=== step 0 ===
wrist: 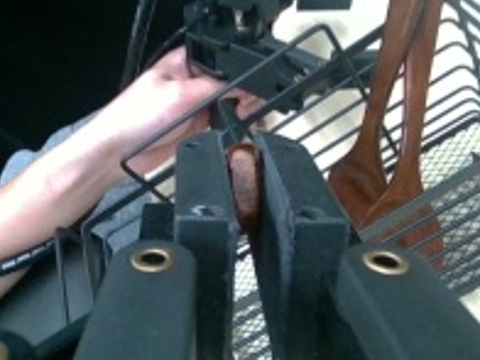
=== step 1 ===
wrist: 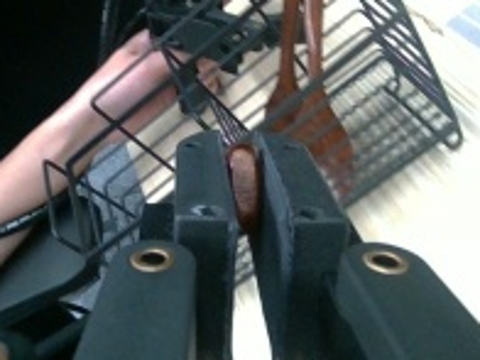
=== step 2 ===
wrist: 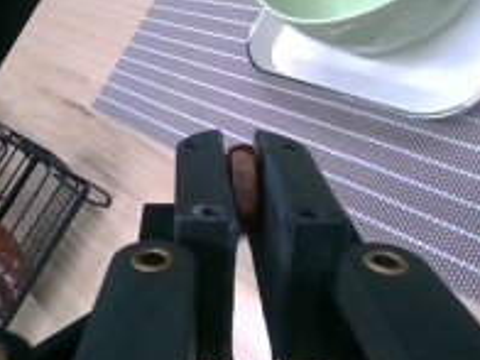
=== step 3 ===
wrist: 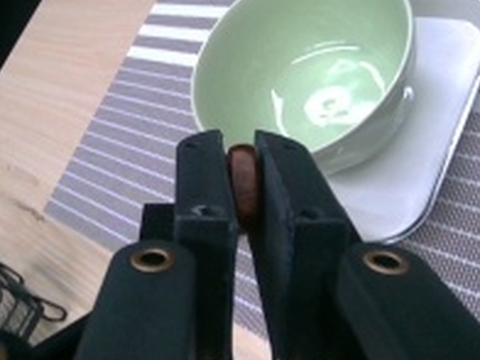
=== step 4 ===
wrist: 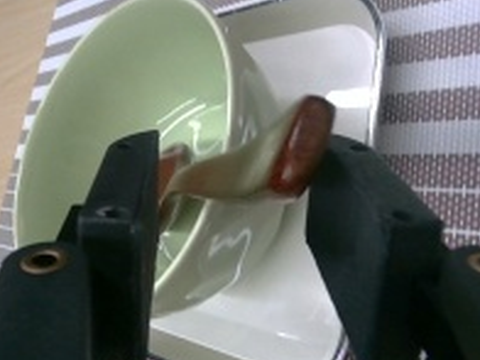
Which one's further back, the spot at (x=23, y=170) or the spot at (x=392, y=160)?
the spot at (x=23, y=170)
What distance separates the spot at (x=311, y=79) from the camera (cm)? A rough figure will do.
22 cm
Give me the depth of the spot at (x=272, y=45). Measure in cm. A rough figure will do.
24 cm
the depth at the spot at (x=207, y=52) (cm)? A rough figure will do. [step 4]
20 cm
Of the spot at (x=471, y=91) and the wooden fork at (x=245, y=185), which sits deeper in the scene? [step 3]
the spot at (x=471, y=91)
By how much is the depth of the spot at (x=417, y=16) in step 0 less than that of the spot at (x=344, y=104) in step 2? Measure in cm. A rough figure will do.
8 cm
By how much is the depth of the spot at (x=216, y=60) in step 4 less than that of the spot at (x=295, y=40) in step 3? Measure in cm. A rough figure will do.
12 cm
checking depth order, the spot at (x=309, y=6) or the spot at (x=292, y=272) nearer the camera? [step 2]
the spot at (x=292, y=272)
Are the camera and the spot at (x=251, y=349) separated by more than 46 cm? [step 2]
no
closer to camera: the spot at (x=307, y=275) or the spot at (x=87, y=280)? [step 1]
the spot at (x=307, y=275)
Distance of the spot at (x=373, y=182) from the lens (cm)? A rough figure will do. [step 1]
32 cm
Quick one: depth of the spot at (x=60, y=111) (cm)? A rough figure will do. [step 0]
124 cm
